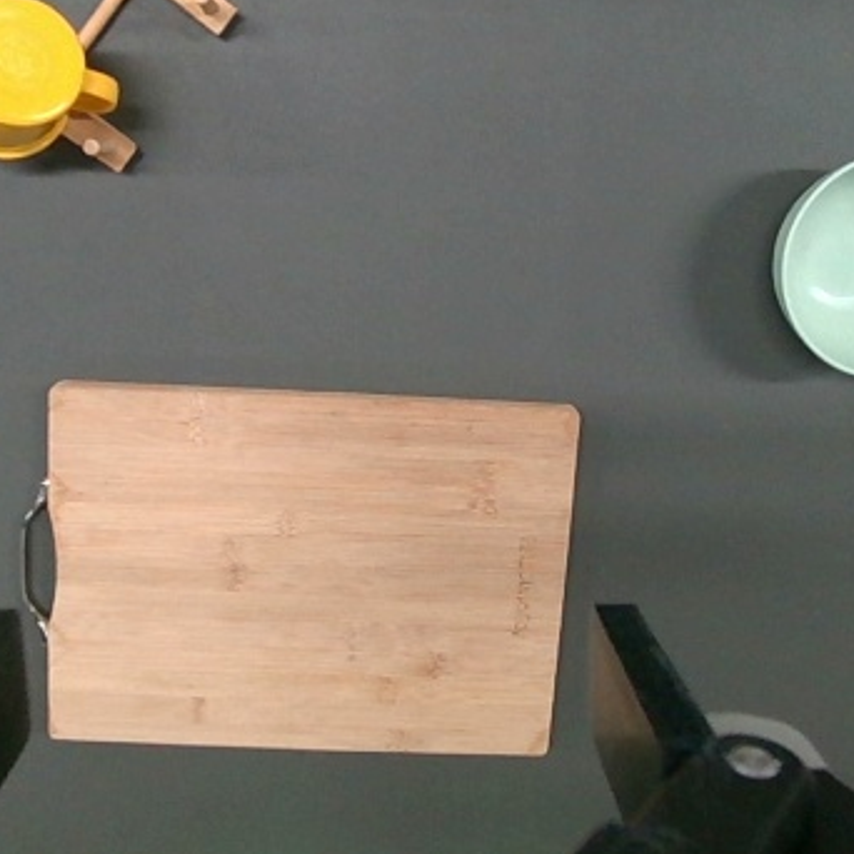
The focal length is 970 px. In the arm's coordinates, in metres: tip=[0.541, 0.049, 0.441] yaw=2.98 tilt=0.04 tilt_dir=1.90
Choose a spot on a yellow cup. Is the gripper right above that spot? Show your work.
Yellow cup: pixel (6, 78)
Spot straight below the gripper: (344, 316)
Error right in the image ≈ -0.163 m
Error up in the image ≈ 0.137 m
Image right, in the arm's axes = (cos(yaw), sin(yaw)) = (cos(2.98), sin(2.98)) = (-0.987, 0.161)
Image up, in the arm's axes = (-sin(yaw), cos(yaw)) = (-0.161, -0.987)
Move = error right * image right + error up * image up = -0.163 * (-0.987, 0.161) + 0.137 * (-0.161, -0.987) = (0.139, -0.161) m
Goal = tip + move = (0.541, 0.049) + (0.139, -0.161) = (0.680, -0.112) m
Distance to move = sqrt(0.139^2 + (-0.161)^2) = 0.213 m
Lined up (within 0.02 m)? 0.213 >= 0.02, so no
